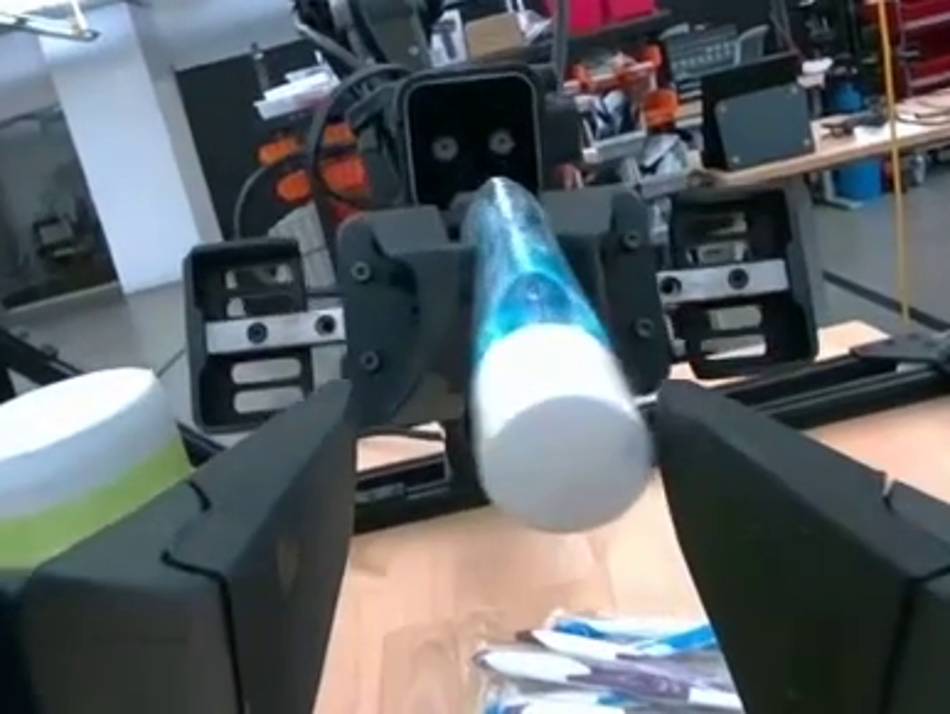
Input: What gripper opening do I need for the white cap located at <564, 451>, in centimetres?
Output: 2.1 centimetres
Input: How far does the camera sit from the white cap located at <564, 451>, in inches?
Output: 3.9 inches
